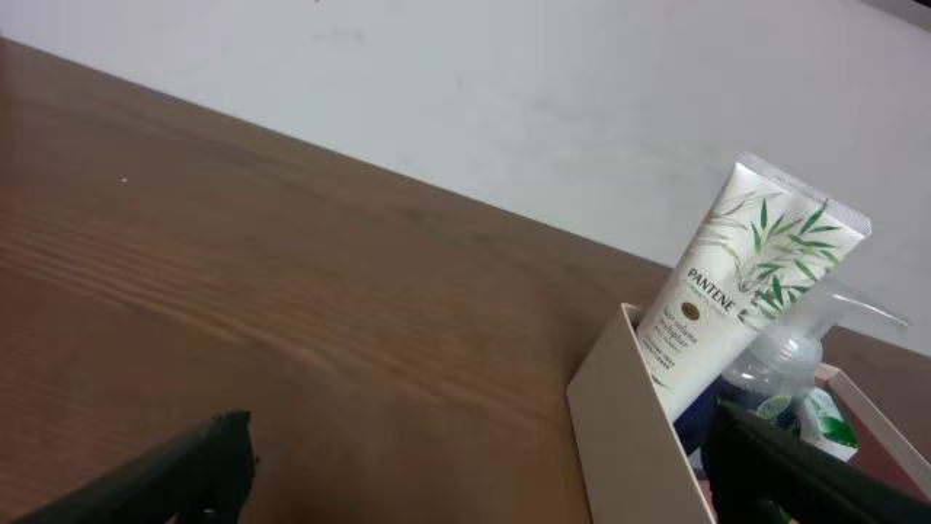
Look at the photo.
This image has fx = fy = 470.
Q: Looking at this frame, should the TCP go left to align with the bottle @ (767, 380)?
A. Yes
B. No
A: B
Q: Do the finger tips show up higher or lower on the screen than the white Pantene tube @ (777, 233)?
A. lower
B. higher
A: A
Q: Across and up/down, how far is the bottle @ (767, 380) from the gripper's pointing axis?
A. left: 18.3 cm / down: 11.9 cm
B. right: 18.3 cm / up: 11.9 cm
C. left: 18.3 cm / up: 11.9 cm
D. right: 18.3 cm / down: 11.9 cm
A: D
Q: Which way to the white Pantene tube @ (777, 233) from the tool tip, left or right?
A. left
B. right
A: B
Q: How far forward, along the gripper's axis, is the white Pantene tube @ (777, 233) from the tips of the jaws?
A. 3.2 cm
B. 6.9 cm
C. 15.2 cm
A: C
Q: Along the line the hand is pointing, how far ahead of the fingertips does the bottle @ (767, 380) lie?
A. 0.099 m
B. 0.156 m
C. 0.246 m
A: B
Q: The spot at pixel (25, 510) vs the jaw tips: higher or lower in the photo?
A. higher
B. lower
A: B
